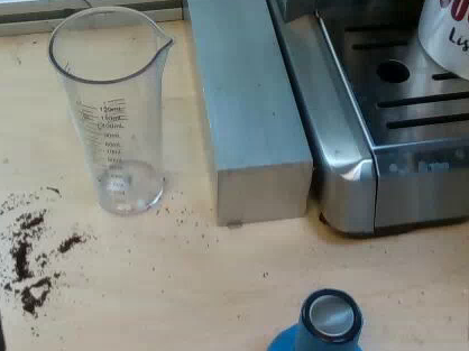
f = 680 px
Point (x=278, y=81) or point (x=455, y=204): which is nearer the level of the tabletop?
point (x=455, y=204)

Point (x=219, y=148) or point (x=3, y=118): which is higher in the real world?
point (x=219, y=148)

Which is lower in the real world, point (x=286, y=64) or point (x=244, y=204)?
point (x=244, y=204)

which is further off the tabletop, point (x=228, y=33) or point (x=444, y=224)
point (x=228, y=33)

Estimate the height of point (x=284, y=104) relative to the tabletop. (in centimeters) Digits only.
5.1

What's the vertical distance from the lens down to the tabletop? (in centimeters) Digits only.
32.6

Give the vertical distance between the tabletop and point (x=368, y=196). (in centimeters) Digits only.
4.1

